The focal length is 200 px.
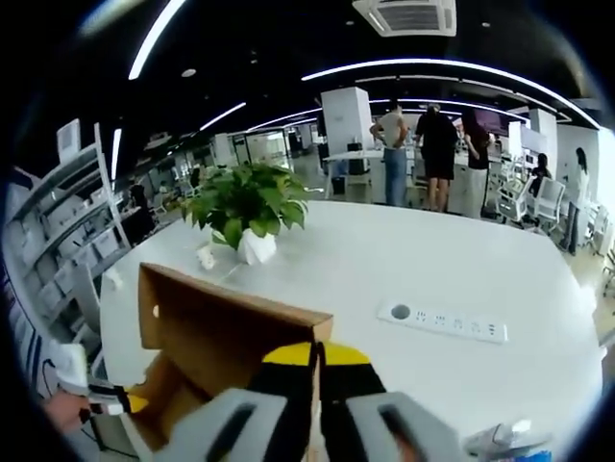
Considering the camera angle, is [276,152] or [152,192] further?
[276,152]

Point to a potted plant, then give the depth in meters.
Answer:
[248, 207], 0.506 meters

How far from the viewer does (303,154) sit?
574.9 centimetres

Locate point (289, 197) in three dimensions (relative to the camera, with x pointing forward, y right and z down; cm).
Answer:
(53.8, -7.1, -13.6)

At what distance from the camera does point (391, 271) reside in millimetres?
494

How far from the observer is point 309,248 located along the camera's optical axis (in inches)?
25.72

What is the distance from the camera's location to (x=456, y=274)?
16.95 inches

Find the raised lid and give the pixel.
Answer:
(222, 322)

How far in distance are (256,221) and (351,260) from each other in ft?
0.922

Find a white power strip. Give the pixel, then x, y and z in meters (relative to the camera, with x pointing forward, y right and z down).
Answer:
(443, 320), at (0.330, 0.257, 0.148)

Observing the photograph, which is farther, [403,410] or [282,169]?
[282,169]

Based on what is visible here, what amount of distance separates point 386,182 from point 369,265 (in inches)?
93.16

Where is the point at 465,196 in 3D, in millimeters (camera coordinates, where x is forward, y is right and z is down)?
(2094, 1992, -677)

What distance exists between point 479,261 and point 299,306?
0.527 m

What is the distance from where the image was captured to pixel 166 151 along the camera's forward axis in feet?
13.716

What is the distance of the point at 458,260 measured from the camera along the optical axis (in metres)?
0.477

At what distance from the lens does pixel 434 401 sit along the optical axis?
0.202m

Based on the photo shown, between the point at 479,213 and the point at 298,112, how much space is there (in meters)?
5.475

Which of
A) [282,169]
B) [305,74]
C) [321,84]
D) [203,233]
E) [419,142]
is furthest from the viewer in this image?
[321,84]

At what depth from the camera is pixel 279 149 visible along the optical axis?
222.81 inches
